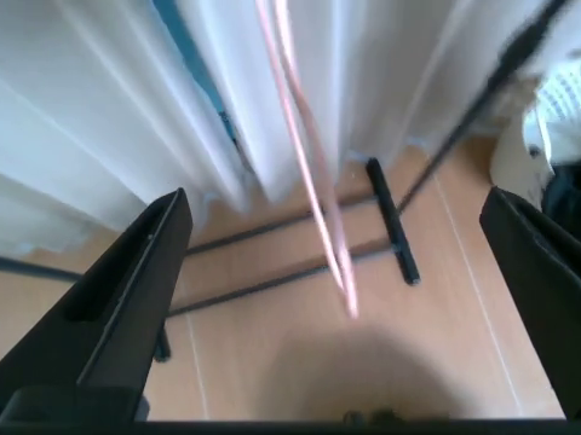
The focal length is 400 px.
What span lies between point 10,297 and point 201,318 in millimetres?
573

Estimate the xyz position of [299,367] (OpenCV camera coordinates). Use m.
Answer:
(0.025, 0.407, 1.076)

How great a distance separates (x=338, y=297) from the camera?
44.20 inches

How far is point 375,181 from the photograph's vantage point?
1.18 meters

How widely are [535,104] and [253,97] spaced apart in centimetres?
63.1

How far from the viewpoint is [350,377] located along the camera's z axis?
1.06m

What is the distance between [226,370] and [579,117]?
1.22 metres

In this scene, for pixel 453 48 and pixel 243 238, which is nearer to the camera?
pixel 453 48

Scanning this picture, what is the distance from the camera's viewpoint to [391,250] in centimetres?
113.8

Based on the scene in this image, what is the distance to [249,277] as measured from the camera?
1.15m

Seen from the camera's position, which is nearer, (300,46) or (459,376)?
(300,46)

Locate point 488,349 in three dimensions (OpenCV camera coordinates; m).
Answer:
(0.539, 0.361, 1.055)

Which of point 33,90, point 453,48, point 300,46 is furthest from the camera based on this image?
point 453,48

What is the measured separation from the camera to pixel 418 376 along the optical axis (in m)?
1.05

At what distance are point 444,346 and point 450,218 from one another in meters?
0.37

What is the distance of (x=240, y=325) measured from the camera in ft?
3.66

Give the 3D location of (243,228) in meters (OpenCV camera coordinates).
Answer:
(-0.137, 0.033, 1.186)

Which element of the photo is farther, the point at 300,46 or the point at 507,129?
the point at 507,129

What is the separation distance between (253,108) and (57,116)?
0.29 metres

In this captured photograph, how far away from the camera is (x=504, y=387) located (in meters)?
1.03

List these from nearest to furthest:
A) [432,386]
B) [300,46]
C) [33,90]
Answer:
[33,90] → [300,46] → [432,386]

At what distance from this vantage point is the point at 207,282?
3.780ft

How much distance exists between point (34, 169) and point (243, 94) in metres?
0.42
